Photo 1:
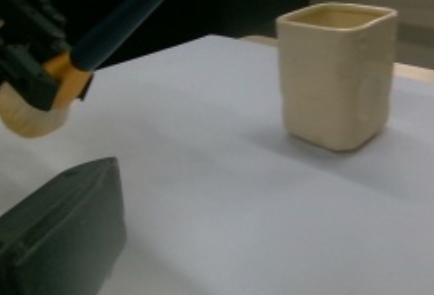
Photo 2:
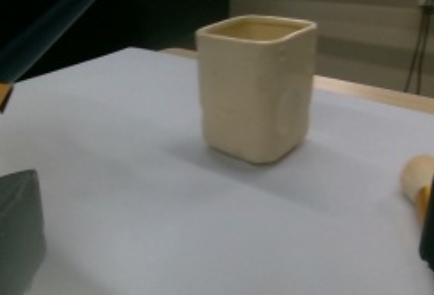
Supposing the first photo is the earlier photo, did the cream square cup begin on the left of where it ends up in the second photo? No.
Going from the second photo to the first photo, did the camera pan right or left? Left.
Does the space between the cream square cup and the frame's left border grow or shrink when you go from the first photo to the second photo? Shrink.
